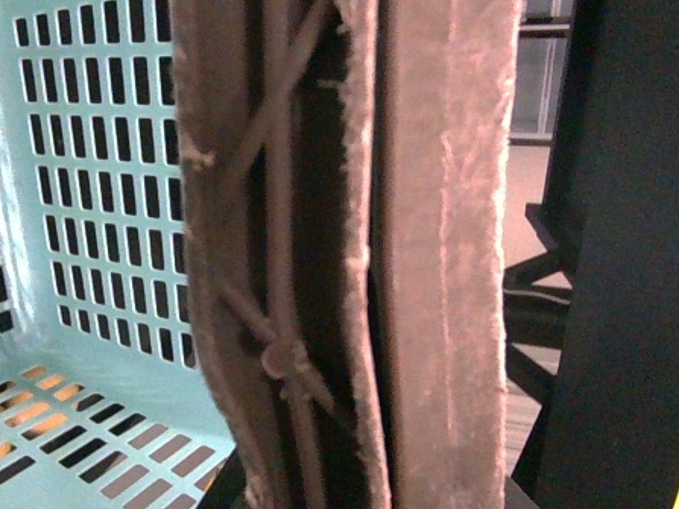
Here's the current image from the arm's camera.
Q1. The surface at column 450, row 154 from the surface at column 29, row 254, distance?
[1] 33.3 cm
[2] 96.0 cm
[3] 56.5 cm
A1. 1

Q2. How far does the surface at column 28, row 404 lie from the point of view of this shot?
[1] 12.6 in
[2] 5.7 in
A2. 1

